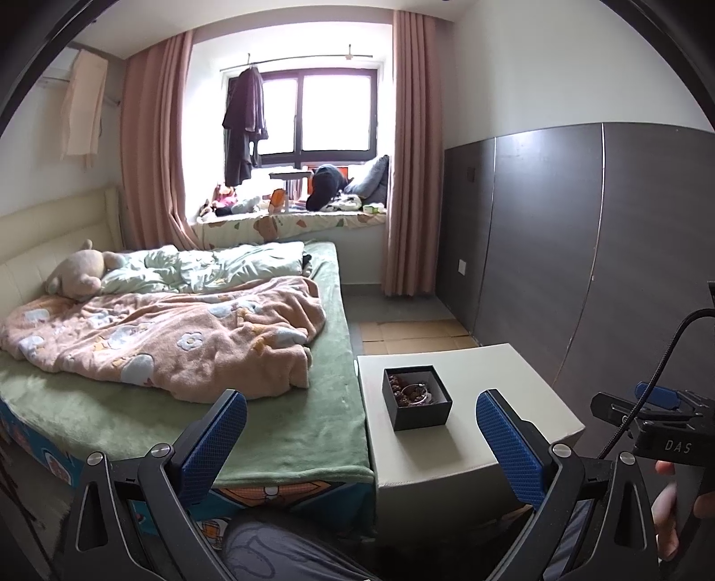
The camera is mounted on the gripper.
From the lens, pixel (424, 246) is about 1982 millimeters away.
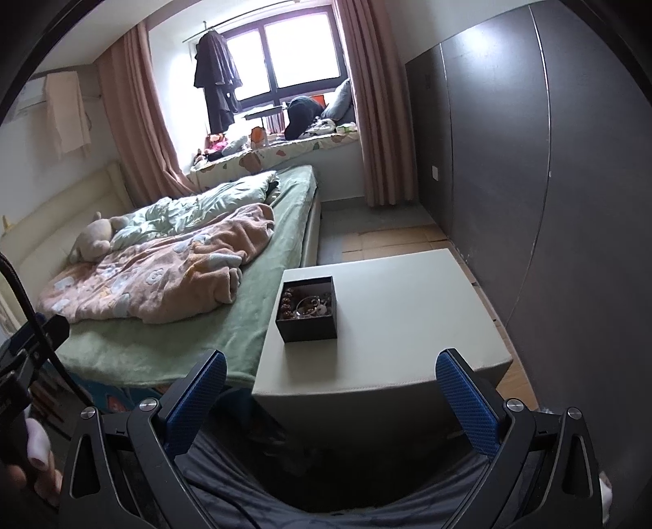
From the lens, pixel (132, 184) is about 1771 millimeters away.
